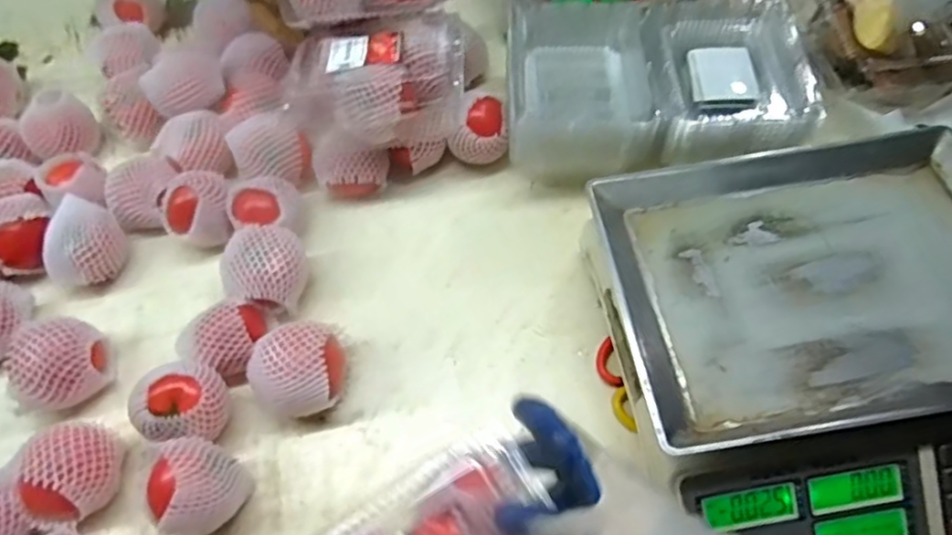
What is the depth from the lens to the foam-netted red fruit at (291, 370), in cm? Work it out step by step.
Edges: (246, 370), (348, 370)
Real span across the line of sight ~ 9.8 cm
Apparent span = 348 - 246 = 102 px
Focal length ~ 650 px
Depth = focal length * real span / apparent span = 650 * 9.8 / 102 = 62.5 cm
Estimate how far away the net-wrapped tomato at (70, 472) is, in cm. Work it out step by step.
Edges: (14, 471), (123, 471)
Real span across the line of sight ~ 9.7 cm
Apparent span = 123 - 14 = 109 px
Depth = focal length * real span / apparent span = 650 * 9.7 / 109 = 57.8 cm
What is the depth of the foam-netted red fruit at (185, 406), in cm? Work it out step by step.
Edges: (129, 401), (230, 401)
Real span across the line of sight ~ 9.6 cm
Apparent span = 230 - 129 = 101 px
Depth = focal length * real span / apparent span = 650 * 9.6 / 101 = 61.8 cm
